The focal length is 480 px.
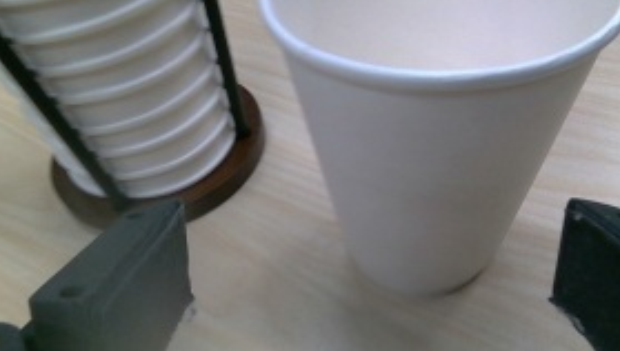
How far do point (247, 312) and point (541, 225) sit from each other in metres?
0.122

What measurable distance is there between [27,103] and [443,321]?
0.173 meters

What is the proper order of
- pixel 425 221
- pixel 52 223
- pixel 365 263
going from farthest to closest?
pixel 52 223 → pixel 365 263 → pixel 425 221

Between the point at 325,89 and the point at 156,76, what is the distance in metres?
0.093

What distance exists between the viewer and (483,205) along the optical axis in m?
0.133

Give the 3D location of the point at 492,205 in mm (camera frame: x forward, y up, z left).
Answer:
(135, -9, -52)

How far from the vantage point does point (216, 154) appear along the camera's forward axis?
22.0 centimetres

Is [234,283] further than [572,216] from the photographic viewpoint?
Yes

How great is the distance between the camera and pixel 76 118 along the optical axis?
0.183m

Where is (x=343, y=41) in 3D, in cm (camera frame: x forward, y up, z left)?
(15.8, 4.4, -1.1)

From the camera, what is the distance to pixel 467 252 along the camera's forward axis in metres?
0.155

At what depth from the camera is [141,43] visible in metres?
0.171

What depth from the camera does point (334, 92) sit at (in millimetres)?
109

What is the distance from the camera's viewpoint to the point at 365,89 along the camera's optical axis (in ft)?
0.333

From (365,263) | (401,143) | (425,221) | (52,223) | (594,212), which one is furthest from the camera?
(52,223)

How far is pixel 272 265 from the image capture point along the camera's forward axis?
0.647 ft

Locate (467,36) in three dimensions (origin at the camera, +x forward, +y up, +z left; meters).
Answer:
(0.162, 0.047, -0.053)

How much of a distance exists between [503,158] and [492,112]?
0.019 meters

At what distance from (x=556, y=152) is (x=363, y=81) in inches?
6.16

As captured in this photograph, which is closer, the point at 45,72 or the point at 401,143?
the point at 401,143

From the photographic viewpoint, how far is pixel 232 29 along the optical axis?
330 millimetres

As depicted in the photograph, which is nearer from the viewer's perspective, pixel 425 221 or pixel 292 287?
pixel 425 221

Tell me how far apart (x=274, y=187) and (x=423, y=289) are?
86 millimetres
